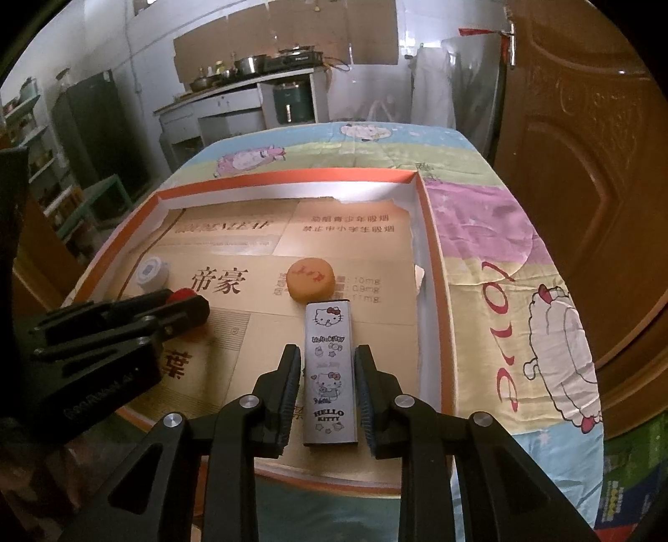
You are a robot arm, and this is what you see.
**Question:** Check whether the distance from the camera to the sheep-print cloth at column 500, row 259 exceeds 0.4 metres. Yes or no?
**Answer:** no

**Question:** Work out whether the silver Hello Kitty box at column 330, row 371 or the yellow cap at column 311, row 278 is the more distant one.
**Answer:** the yellow cap

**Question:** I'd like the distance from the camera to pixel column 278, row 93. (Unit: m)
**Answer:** 1.257 metres

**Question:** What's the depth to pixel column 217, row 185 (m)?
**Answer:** 0.240 metres

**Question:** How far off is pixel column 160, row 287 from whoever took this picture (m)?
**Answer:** 0.181 metres

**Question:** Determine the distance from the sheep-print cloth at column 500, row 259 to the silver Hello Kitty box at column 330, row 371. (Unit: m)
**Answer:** 0.160 metres

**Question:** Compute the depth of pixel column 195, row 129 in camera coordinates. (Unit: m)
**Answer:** 1.380 metres

